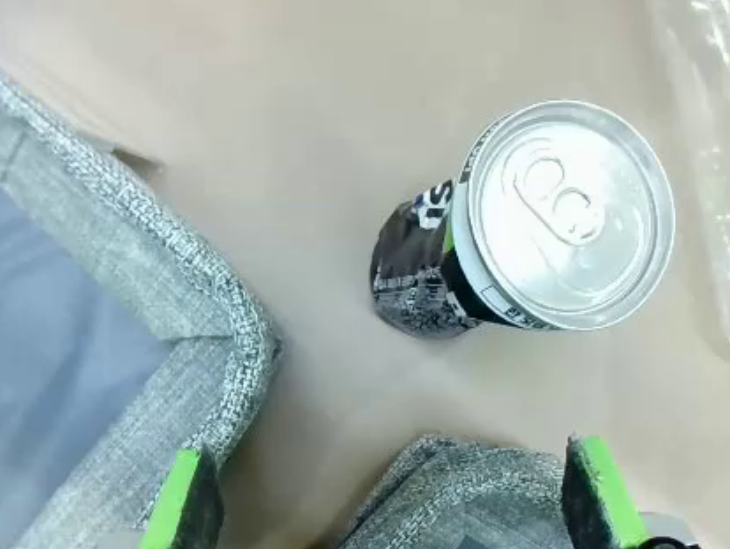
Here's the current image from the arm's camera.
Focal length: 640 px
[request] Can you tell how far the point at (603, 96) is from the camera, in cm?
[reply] 28.9 centimetres
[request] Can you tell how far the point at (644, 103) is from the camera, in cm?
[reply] 29.2 centimetres
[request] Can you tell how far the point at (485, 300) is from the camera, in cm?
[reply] 14.3 centimetres
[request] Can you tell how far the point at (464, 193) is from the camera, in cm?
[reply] 14.1 centimetres
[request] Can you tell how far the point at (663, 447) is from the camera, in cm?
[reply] 26.7 centimetres
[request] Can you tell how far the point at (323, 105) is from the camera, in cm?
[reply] 27.2 centimetres
